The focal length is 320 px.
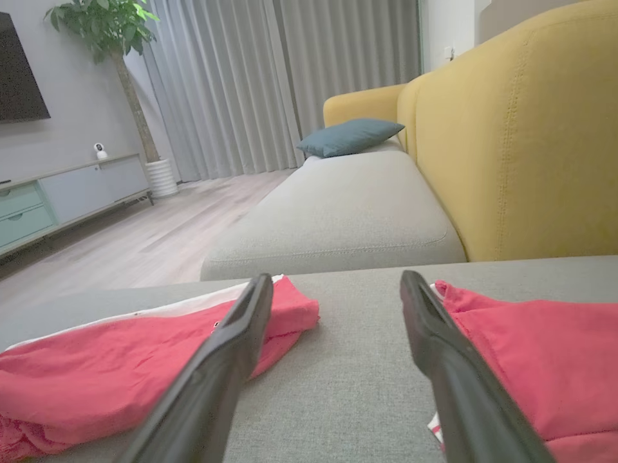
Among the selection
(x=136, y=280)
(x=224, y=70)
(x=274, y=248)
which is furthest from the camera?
(x=224, y=70)

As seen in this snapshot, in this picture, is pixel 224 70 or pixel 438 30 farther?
pixel 224 70

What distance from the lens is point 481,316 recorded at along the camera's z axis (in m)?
0.23

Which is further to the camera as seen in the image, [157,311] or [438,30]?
[438,30]

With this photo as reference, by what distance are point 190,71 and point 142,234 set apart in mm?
2358

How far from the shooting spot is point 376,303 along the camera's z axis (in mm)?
338

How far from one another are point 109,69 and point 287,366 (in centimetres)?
391.4

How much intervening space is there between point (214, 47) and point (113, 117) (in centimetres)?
129.7

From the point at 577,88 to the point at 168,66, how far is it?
4.25m

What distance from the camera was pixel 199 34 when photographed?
3.63 metres

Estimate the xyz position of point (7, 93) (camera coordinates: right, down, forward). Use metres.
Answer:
(-2.039, -0.934, 2.270)

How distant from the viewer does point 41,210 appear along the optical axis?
7.113 ft

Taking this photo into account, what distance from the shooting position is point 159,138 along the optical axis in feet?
12.72

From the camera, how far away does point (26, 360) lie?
0.27 meters

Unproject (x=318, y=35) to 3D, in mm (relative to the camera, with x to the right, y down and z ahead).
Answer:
(109, -2008, 3401)

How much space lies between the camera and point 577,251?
45.7 cm

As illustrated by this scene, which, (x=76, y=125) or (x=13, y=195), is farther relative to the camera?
(x=76, y=125)

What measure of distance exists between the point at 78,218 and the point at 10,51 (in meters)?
1.23

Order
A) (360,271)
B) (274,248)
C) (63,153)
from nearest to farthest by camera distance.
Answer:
1. (360,271)
2. (274,248)
3. (63,153)

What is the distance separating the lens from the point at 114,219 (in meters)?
2.93

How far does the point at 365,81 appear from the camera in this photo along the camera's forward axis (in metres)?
3.46

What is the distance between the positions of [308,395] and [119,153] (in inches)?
142.43

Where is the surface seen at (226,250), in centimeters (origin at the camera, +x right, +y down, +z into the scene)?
(-17.7, 4.2, 69.7)
